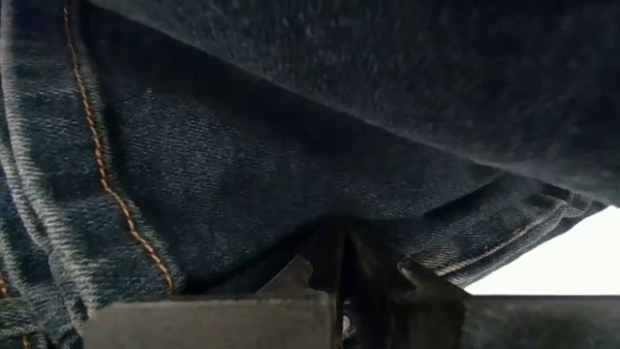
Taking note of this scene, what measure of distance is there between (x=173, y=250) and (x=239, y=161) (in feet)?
0.10

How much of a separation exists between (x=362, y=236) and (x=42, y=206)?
0.268 feet

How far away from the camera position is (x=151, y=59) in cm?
9.0

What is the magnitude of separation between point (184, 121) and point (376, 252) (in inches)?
2.53

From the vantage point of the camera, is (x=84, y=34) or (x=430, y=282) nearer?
(x=430, y=282)

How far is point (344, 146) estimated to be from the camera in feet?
0.34

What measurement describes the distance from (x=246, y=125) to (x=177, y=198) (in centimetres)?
2.9

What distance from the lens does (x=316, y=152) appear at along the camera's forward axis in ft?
0.33

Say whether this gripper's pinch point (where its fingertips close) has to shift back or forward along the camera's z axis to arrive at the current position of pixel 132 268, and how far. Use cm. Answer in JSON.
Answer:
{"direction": "back", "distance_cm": 2.8}

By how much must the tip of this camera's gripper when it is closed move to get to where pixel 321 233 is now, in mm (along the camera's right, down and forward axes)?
(-8, -3, -19)

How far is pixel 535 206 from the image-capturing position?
0.12 meters

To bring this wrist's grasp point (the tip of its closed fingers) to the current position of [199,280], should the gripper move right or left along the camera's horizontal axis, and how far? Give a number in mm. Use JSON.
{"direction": "left", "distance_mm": 42}

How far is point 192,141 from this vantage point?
0.09 metres

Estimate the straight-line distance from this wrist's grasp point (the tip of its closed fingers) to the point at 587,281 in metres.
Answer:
0.13

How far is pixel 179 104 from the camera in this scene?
9.0 centimetres

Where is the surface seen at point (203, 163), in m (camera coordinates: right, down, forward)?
(-0.031, -0.004, 0.090)

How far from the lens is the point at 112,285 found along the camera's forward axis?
80mm

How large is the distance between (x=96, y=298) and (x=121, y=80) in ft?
0.19

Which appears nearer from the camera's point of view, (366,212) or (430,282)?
(430,282)

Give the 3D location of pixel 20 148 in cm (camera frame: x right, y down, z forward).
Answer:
(-7.1, -0.7, 7.6)

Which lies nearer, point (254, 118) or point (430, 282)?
point (430, 282)

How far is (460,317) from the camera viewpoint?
1.41 inches

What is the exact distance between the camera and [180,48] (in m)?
0.09

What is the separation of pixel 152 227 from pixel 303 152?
0.158 ft

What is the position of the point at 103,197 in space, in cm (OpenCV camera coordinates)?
(-5.5, 0.5, 8.2)
